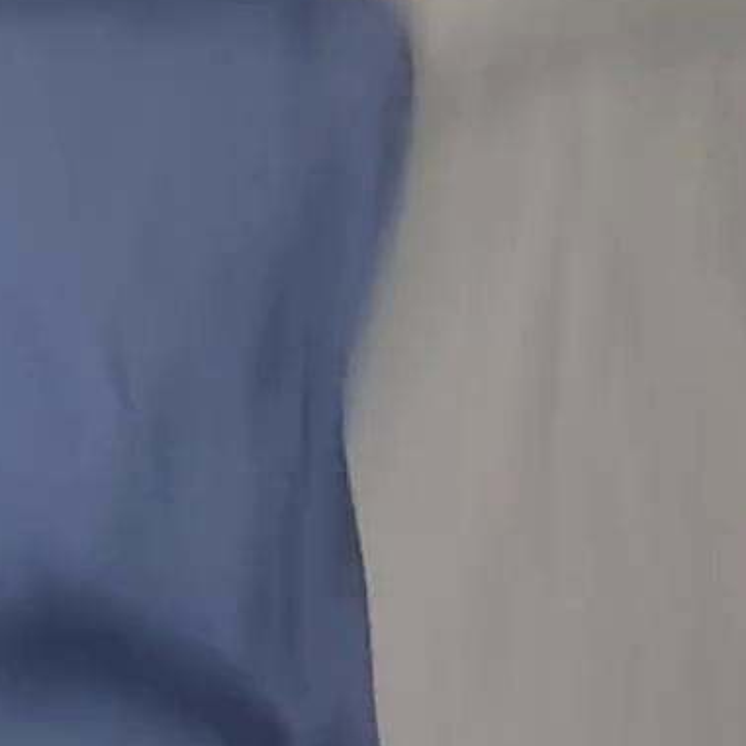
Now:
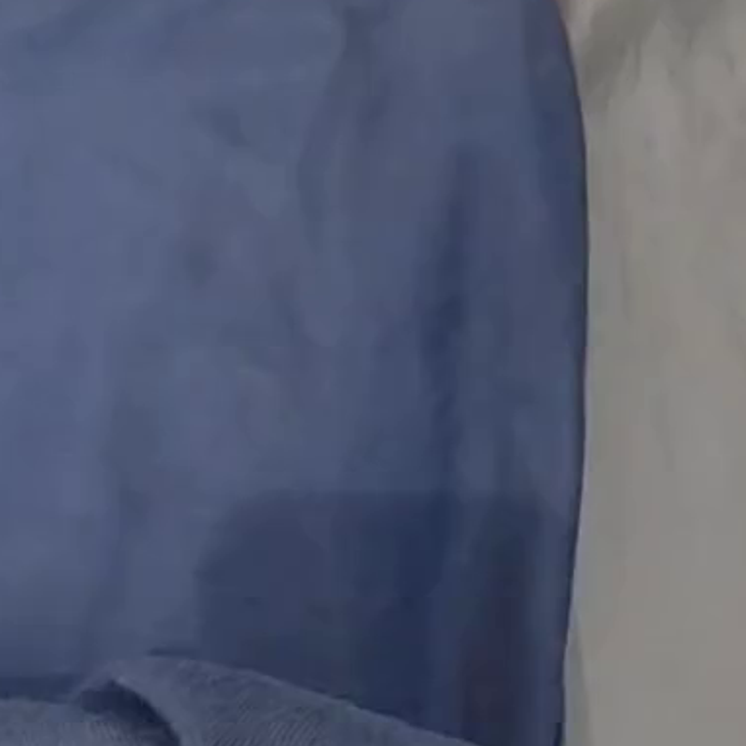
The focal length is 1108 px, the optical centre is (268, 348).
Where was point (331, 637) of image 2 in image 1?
[225, 331]
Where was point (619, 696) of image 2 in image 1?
[368, 392]
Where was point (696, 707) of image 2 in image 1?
[409, 406]
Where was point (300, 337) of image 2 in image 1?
[234, 207]
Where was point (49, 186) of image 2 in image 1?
[116, 121]
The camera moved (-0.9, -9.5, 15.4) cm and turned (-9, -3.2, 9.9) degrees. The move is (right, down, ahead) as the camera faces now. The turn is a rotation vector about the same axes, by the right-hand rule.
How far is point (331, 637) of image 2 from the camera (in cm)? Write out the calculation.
In image 1: (225, 331)
Lens distortion: small
Corrected for the turn = (225, 331) rotated by (9, 3.2, -9.9) degrees = (269, 158)
Shift in y = 158 − 637 = -479 px
Pixels from centre = 158 − 348 = -190 px
Depth = (focal length × move down − pixels from centre × move ahead) / shift = (1108 × (-9.5) − (-190) × 15.4) / (-479) = (-10526 − (-2926)) / (-479) = -7600 / (-479) = 15.9 cm
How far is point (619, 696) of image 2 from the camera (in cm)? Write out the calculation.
In image 1: (368, 392)
Lens distortion: too large to triangulate
Depth ≈ 15.4 cm
